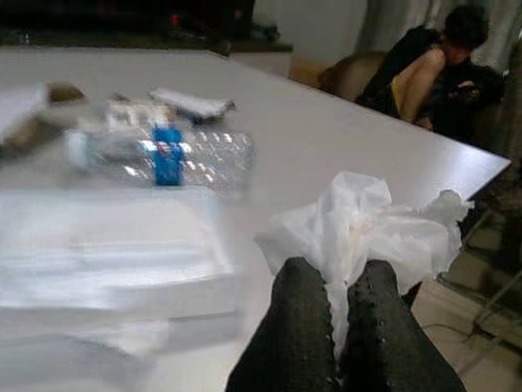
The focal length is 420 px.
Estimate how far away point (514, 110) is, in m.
1.286
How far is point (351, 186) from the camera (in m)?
0.102
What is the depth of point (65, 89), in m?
0.403
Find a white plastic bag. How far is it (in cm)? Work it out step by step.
Pixel: (355, 227)
Opposite edges: (329, 187), (410, 288)
Size in the image = sqrt((410 - 329)^2 + (288 - 187)^2) = 129 px
Actual size ≈ 3.2 cm
Distance from the camera = focal length * actual size / size in the image = 420 * 3.2 / 129 = 10.4 cm
